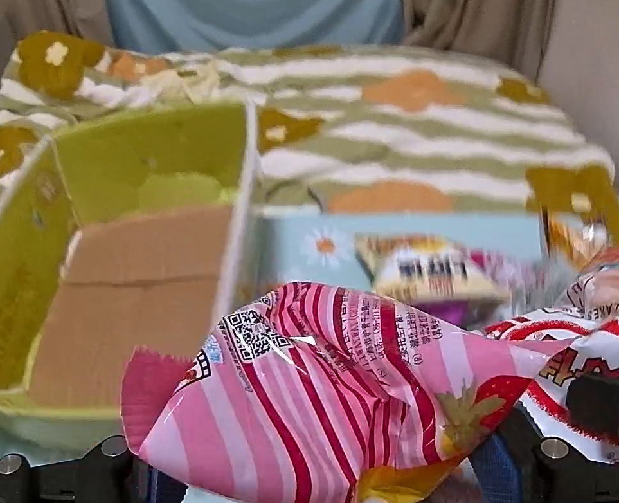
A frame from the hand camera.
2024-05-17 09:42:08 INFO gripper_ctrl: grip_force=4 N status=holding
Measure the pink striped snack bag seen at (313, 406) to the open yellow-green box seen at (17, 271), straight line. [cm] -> 36.6 cm
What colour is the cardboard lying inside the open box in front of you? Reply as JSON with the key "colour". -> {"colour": "brown"}
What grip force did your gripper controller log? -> 4 N
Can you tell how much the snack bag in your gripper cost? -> No, I can't tell its price from the photo.
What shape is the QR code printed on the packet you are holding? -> The QR code is square.
